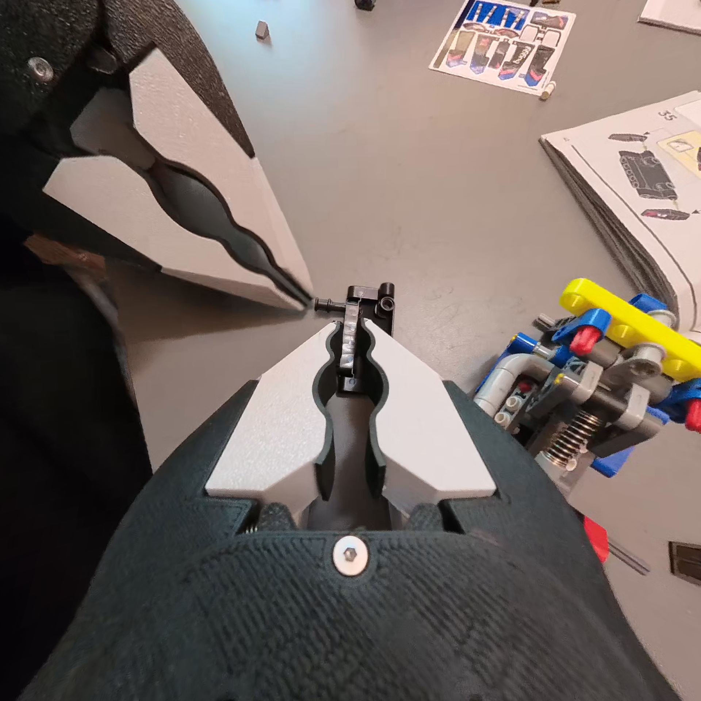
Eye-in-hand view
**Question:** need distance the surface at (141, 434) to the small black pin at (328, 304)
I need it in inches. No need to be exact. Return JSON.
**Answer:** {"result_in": 5}

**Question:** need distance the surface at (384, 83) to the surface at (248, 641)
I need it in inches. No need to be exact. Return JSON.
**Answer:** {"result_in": 11}

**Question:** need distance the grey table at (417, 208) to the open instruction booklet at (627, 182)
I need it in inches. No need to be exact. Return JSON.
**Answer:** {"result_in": 4}

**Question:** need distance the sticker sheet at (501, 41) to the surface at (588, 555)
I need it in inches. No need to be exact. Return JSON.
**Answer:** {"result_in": 12}

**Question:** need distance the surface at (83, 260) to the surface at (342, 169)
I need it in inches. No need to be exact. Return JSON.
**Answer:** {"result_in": 9}

